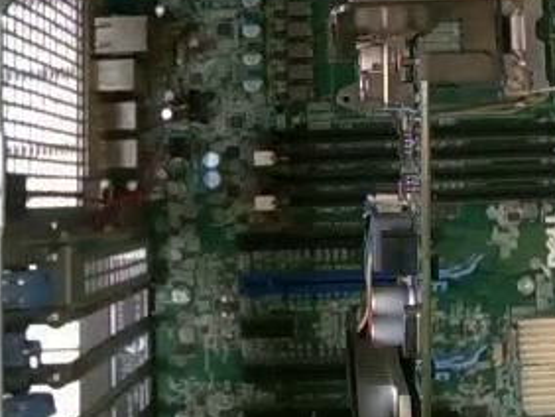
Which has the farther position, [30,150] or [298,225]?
[298,225]

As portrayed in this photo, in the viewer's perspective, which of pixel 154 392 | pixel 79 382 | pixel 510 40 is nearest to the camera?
pixel 79 382

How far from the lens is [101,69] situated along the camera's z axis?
1.156ft

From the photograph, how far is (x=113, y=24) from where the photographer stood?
1.152 ft

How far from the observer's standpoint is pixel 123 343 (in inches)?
13.31

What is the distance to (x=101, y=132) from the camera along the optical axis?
0.36 metres

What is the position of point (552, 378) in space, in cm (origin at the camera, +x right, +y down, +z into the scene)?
(12.8, 7.9, 36.2)

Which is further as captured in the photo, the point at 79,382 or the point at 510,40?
the point at 510,40

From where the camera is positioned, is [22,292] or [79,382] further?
[79,382]

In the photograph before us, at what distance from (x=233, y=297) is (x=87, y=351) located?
0.10 metres

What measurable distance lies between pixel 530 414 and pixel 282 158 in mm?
166

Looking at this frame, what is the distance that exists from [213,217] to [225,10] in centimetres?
10.2

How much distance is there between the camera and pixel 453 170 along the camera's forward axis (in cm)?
36.7

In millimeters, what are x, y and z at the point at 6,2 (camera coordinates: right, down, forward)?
(-82, -63, 237)

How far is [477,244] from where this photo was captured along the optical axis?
36.8 cm

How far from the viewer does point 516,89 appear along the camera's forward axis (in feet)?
1.18

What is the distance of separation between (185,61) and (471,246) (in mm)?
164

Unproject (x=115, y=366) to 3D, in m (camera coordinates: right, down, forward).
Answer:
(-0.066, 0.064, 0.328)

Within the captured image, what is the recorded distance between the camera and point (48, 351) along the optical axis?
0.27 meters

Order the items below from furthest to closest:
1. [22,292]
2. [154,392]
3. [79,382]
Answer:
[154,392] → [79,382] → [22,292]

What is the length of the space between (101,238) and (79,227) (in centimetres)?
1.3

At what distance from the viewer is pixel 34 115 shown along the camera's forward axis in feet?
0.94

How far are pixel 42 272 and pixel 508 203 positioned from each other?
0.21 metres
